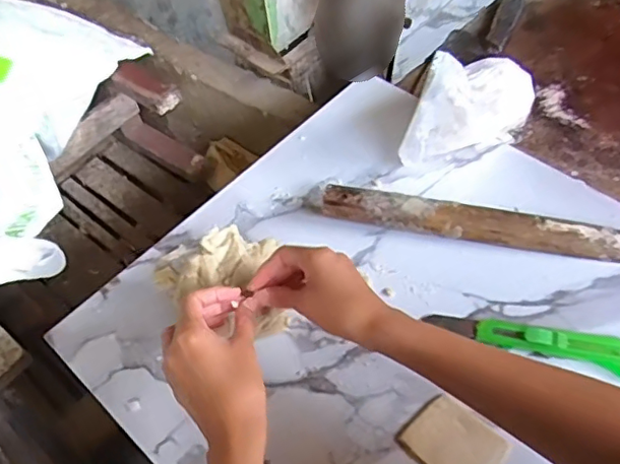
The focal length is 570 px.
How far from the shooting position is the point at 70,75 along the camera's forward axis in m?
0.977

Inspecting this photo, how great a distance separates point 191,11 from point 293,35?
88.8 centimetres

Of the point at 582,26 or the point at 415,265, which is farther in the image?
the point at 582,26

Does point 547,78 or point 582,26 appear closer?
point 547,78

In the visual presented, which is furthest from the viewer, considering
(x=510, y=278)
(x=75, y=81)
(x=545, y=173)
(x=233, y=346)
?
(x=75, y=81)

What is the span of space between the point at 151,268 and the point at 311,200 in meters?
0.185

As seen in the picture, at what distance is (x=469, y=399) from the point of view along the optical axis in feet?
1.232

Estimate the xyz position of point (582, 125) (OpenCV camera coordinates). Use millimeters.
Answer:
(320, -123, 664)

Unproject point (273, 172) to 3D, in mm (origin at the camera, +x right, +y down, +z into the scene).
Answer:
(-41, -68, 663)

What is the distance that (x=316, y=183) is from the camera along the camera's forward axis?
0.640 m

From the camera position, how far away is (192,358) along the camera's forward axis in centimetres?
39.9

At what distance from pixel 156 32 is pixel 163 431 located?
91.6cm

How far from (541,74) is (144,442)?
620 mm

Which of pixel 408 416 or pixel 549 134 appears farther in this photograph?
pixel 549 134

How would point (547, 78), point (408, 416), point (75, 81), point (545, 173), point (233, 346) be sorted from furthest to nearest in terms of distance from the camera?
point (75, 81)
point (547, 78)
point (545, 173)
point (408, 416)
point (233, 346)

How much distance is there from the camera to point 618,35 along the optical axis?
2.417 feet

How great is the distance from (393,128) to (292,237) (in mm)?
186

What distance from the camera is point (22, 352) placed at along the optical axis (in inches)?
31.02

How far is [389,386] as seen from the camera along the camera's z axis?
0.498 m

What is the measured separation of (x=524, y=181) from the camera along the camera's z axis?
0.619m

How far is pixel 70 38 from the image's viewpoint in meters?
1.015

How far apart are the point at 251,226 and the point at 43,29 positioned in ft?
2.073

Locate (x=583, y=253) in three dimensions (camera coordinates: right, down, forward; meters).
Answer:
(0.265, 0.022, 0.543)
